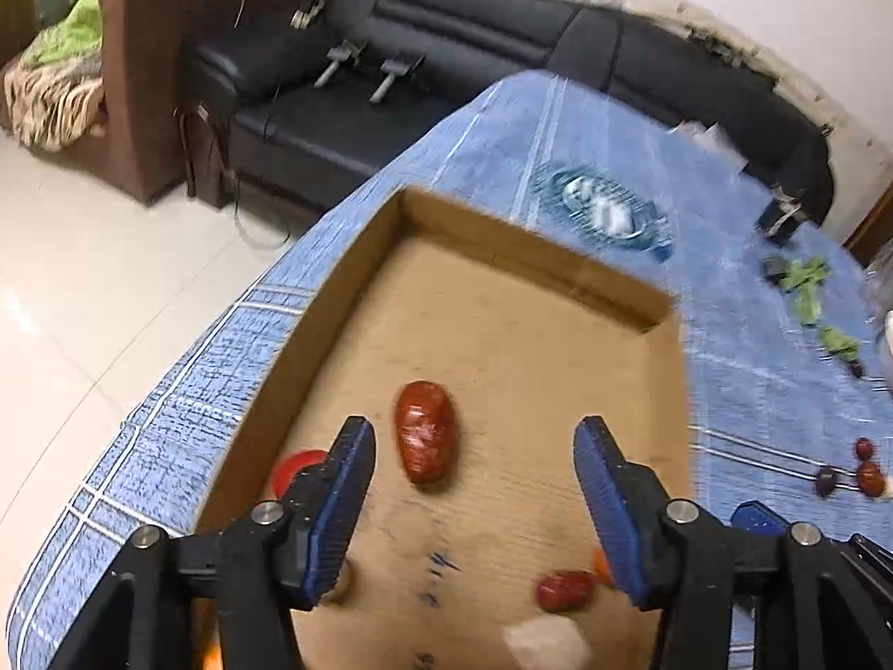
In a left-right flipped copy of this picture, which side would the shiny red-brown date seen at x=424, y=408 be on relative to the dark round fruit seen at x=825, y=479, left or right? right
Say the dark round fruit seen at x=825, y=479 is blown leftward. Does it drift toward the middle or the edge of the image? the middle
